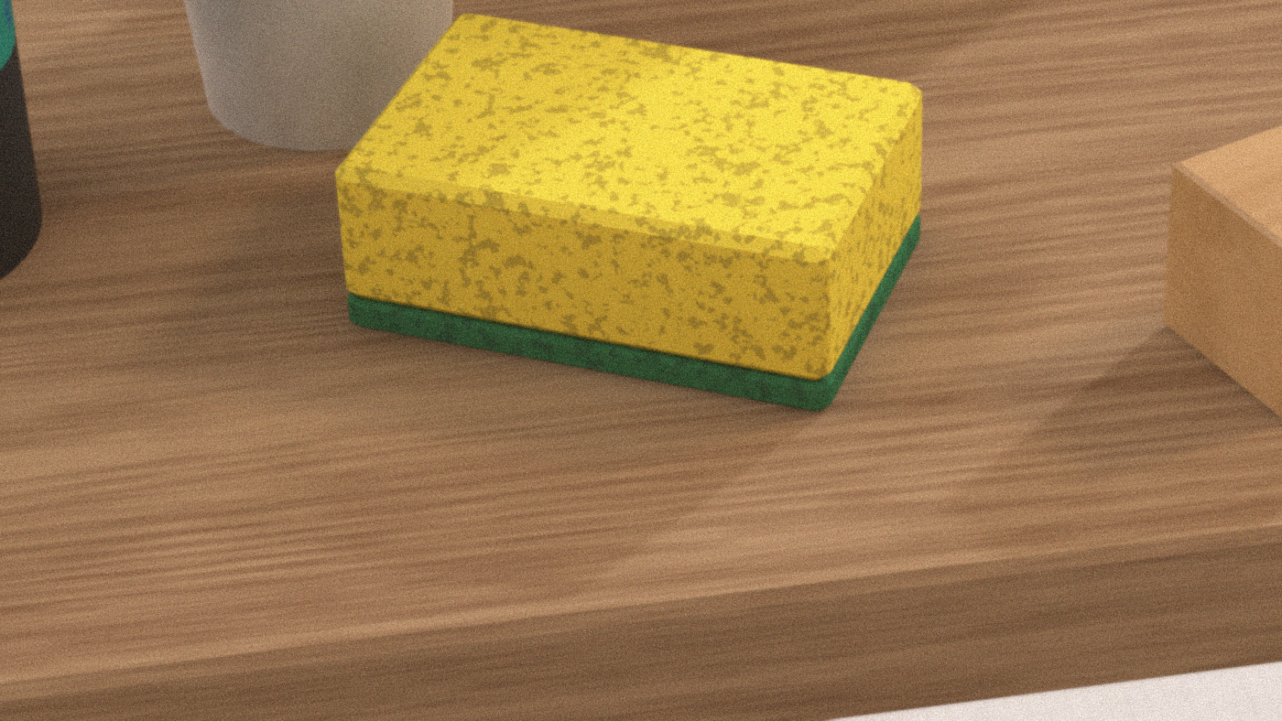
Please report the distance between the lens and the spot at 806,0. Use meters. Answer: About 0.765 meters.
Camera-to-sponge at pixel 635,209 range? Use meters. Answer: About 0.642 meters.
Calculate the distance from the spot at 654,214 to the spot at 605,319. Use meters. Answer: About 0.023 meters.
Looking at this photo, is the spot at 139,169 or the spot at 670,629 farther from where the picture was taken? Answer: The spot at 139,169.
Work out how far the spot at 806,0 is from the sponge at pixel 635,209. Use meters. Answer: About 0.137 meters.
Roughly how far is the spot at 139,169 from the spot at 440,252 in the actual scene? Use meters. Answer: About 0.090 meters.
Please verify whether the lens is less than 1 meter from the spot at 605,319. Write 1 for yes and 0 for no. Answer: 1
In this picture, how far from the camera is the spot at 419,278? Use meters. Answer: About 0.662 meters.
